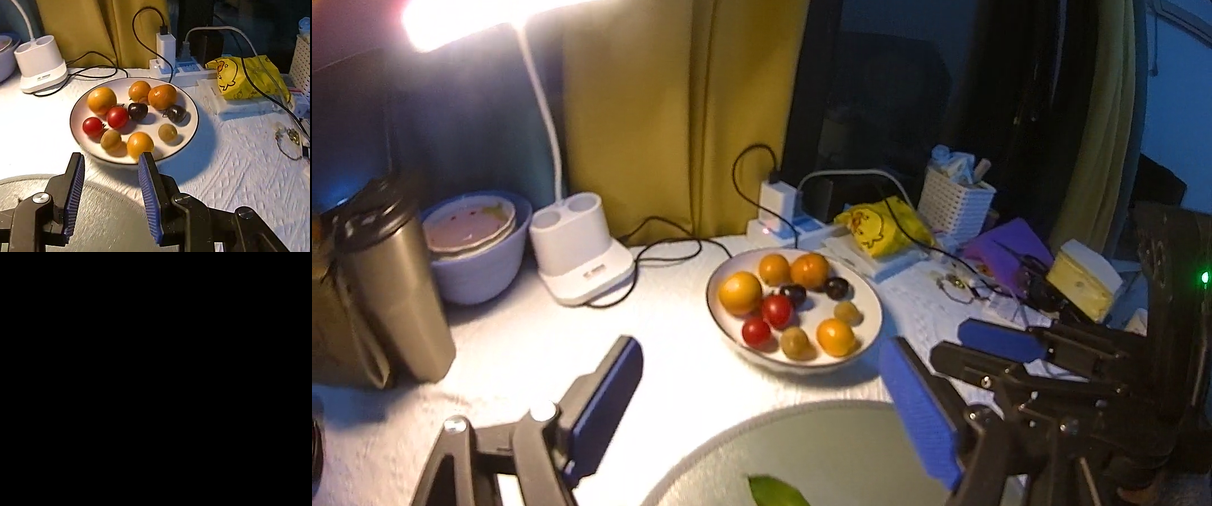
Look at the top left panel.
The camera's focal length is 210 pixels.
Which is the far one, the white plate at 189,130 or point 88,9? I think point 88,9.
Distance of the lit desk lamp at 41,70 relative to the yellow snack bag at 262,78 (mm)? Just about 413 mm.
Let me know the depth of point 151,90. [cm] About 31.5 cm.
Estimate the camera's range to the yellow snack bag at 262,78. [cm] About 31.0 cm from the camera.
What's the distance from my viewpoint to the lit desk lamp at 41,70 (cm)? Estimated at 37.7 cm.
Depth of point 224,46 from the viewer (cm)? Point 224,46 sits about 39.6 cm away.
